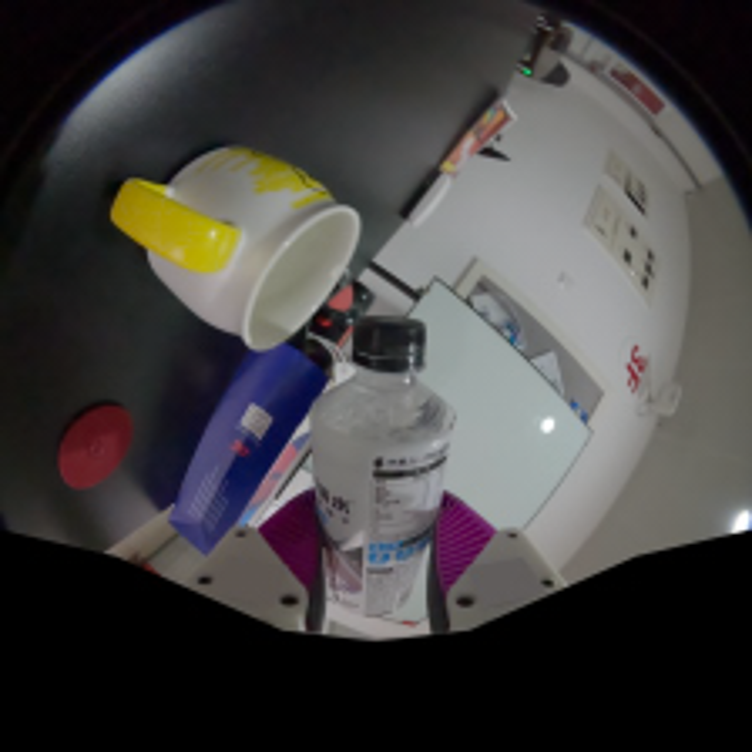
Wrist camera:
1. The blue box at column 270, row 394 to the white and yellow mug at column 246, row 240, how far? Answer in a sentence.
Going straight from the blue box at column 270, row 394 to the white and yellow mug at column 246, row 240 covers 10.9 inches.
